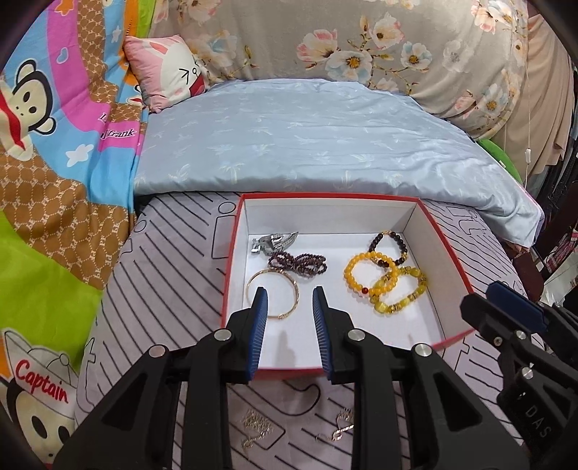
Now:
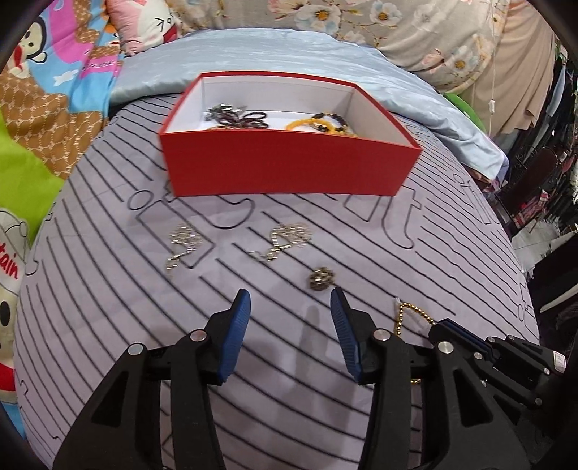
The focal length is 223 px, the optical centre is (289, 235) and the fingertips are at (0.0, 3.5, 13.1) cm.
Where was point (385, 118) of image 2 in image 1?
[448, 255]
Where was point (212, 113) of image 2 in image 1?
[260, 245]
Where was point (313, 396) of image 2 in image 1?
out of view
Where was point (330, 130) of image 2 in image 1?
[391, 266]
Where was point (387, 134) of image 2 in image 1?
[452, 282]
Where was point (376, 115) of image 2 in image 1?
[438, 248]
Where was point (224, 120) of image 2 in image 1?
[275, 261]
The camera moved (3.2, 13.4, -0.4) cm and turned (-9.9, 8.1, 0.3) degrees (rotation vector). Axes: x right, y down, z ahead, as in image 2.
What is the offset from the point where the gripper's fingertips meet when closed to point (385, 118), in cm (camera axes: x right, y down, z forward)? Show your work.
In image 1: (448, 255)
Lens distortion: too large to triangulate
Estimated depth: about 22.1 cm
Right of the camera: about 11.6 cm
Down from the camera: about -13.9 cm
From the fingertips = (right, down, depth) - fingertips = (11.6, -13.9, 22.1) - (0.0, 3.5, 13.1) = (11.6, -17.4, 9.0) cm
Between the fingers? no
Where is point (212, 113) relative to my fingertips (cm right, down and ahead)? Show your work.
In image 1: (260, 245)
Lens distortion: too large to triangulate
Estimated depth: about 25.8 cm
Right of the camera: about -10.4 cm
Down from the camera: about -16.6 cm
From the fingertips = (right, down, depth) - fingertips = (-10.4, -16.6, 25.8) - (0.0, 3.5, 13.1) = (-10.4, -20.1, 12.7) cm
Between the fingers? no
